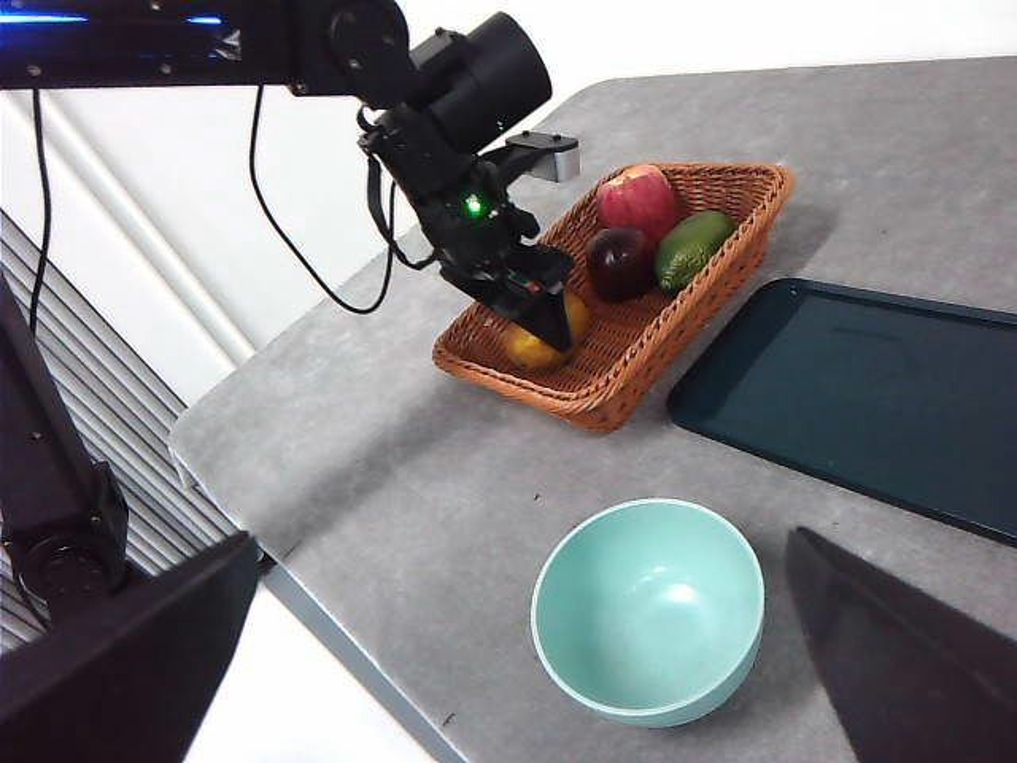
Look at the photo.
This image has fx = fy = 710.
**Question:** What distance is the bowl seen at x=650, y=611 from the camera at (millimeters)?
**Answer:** 402 millimeters.

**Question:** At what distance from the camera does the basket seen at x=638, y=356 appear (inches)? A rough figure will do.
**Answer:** 19 inches.

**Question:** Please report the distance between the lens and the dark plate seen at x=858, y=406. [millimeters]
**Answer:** 461 millimeters.

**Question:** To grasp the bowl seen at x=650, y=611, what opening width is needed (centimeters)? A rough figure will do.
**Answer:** 12 centimeters.

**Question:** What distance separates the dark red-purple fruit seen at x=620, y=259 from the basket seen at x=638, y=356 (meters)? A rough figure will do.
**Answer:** 0.13 meters.

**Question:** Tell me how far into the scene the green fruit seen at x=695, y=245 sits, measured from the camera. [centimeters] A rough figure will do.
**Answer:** 57 centimeters.

